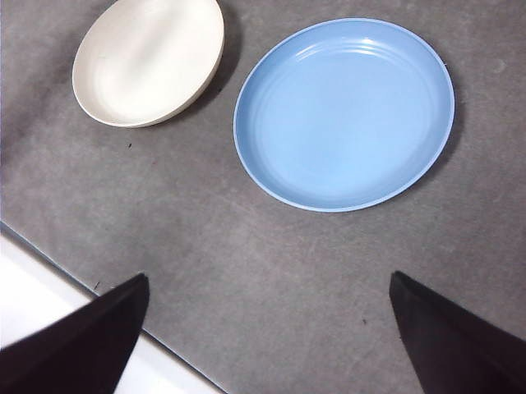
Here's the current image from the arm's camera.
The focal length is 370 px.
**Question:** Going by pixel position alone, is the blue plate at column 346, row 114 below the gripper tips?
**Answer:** No.

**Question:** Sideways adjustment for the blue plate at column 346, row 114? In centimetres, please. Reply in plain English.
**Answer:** Something like 7.4cm right.

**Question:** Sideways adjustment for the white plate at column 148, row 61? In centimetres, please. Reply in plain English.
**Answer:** Something like 14.8cm left.

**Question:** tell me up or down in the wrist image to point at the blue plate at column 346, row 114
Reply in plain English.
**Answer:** Up, as the camera sees it.

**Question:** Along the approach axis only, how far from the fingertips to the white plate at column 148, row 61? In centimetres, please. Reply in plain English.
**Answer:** The white plate at column 148, row 61 is 37.9cm ahead.

